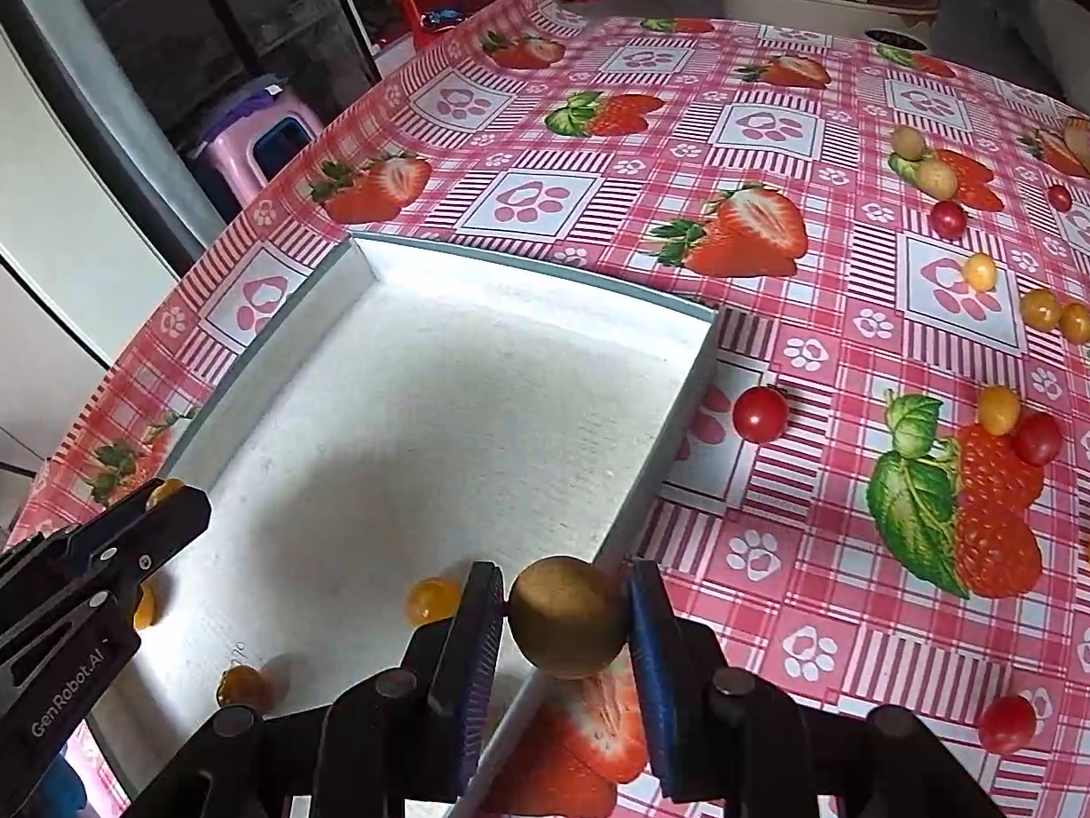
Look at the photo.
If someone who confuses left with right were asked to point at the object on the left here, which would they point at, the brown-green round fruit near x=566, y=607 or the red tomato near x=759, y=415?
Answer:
the red tomato
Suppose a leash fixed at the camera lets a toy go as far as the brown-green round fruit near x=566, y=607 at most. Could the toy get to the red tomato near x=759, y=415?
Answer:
no
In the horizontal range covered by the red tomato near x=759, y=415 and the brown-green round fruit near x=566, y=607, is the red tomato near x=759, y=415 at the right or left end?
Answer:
right
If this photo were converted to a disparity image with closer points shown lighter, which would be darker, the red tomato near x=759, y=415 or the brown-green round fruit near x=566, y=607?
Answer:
the red tomato
